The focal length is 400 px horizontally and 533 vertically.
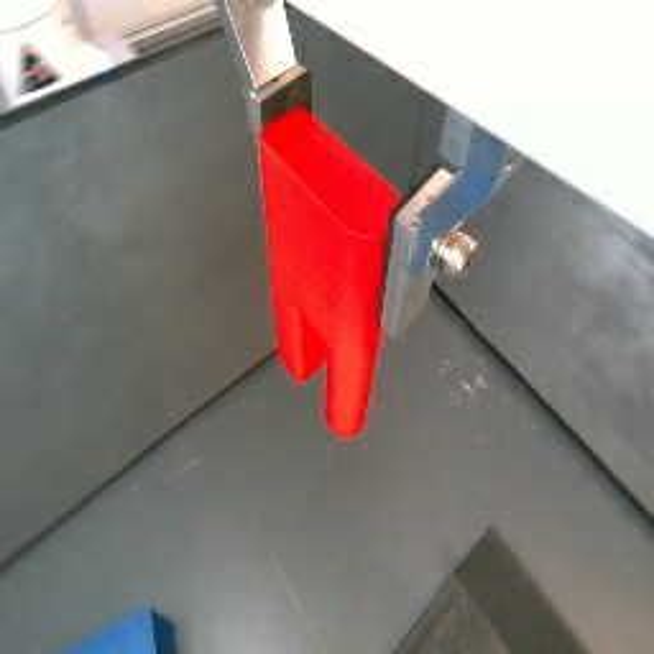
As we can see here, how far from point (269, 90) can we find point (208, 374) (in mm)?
256

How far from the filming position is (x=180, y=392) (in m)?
0.343

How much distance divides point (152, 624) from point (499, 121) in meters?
0.271

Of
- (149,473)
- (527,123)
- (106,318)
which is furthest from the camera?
(149,473)

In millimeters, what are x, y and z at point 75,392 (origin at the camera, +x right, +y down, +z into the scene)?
(-189, 38, 306)

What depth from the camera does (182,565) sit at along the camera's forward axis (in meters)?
0.301

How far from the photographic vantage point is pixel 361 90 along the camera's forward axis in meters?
0.402

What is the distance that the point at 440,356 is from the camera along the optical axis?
15.37 inches

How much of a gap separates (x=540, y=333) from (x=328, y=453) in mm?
210

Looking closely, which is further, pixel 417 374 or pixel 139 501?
pixel 417 374

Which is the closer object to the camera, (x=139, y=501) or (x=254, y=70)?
(x=254, y=70)

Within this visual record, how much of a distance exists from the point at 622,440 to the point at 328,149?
0.336 metres

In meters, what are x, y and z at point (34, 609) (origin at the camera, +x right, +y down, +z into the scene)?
(-0.206, 0.154, 0.287)

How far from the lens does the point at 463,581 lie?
0.291 meters

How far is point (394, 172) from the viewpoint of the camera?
1.406 ft

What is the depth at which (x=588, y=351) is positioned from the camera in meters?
0.341

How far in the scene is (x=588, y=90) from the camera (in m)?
0.058

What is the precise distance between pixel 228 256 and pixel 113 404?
5.16 inches

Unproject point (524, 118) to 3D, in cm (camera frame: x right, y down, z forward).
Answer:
(3.4, -2.6, 6.6)

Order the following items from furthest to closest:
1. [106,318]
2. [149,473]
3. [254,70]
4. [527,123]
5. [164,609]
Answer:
[149,473] > [106,318] > [164,609] > [254,70] > [527,123]

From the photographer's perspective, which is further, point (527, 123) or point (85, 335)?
point (85, 335)

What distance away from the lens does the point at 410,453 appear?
345 mm

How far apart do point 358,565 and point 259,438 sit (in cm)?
11.4
